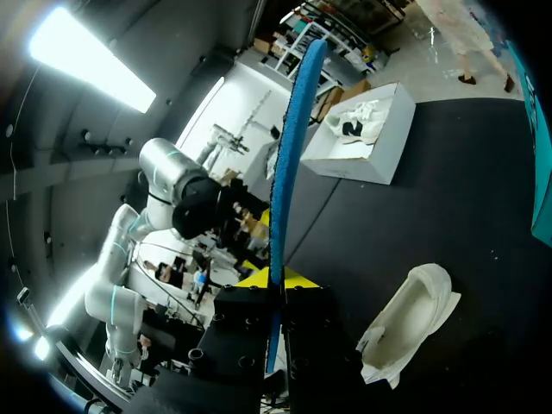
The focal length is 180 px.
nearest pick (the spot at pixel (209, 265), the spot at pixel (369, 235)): the spot at pixel (369, 235)
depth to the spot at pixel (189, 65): 321 cm
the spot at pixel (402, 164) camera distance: 37 cm
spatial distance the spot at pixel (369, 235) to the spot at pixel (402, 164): 19 cm
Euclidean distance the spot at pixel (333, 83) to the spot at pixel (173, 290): 690 cm
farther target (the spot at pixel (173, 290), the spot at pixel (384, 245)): the spot at pixel (173, 290)
